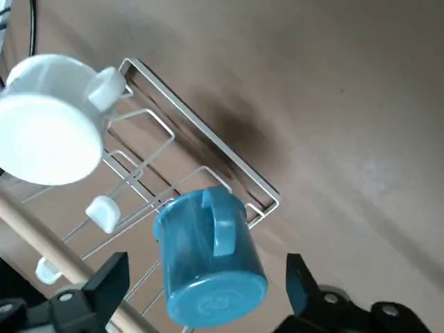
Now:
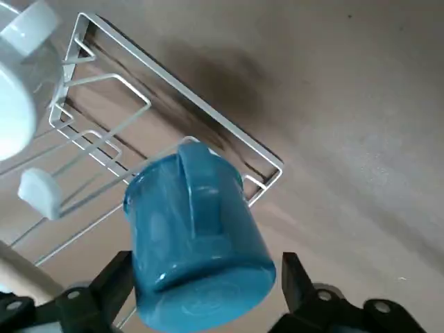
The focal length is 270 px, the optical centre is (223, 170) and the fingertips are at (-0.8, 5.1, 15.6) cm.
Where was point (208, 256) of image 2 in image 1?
[222, 270]
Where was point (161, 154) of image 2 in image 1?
[183, 182]
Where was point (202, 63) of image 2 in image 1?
[220, 108]
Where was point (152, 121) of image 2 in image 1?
[173, 149]
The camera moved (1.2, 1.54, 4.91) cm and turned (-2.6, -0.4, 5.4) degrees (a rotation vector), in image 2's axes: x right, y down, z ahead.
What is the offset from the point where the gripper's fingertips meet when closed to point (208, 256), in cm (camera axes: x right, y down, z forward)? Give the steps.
In image 1: (222, 270)
Lens distortion: small
Corrected for the turn = (222, 270) rotated by (2.6, 0.4, -5.4) degrees = (233, 256)
Parallax in x = 233 - 208 = 25 px
Pixels from centre = 233 - 223 = 10 px
Depth = (focal length · move right - pixels from centre · move ahead) / parallax = (270 · 1.2 - 10 · 4.91) / 25 = (324 - 49.1) / 25 = 274.9 / 25 = 11.0 cm
Right of the camera = (x - centre x) · depth / focal length = (208 - 223) · 11.0 / 270 = -0.6 cm
Down from the camera = (y - centre y) · depth / focal length = (256 - 170) · 11.0 / 270 = 3.5 cm
From the fingertips = (right, down, depth) - fingertips = (-0.6, 3.5, 11.0) - (-0.8, 5.1, 15.6) = (0.2, -1.6, -4.6) cm
Between the fingers? no
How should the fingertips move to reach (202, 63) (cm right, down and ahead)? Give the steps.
In image 1: (220, 108)
Lens distortion: small
Corrected for the turn = (220, 108) rotated by (2.6, 0.4, -5.4) degrees = (215, 95)
Parallax in y = 95 - 63 = 32 px
Pixels from centre = 95 - 170 = -75 px
Depth = (focal length · move down - pixels from centre · move ahead) / parallax = (270 · 1.54 - (-75) · 4.91) / 32 = (415.8 - (-368.25)) / 32 = 784.05 / 32 = 24.5 cm
Right of the camera = (x - centre x) · depth / focal length = (202 - 223) · 24.5 / 270 = -1.9 cm
Down from the camera = (y - centre y) · depth / focal length = (63 - 170) · 24.5 / 270 = -9.7 cm
From the fingertips = (right, down, depth) - fingertips = (-1.9, -9.7, 24.5) - (-0.8, 5.1, 15.6) = (-1.1, -14.8, 8.9) cm
Between the fingers? no
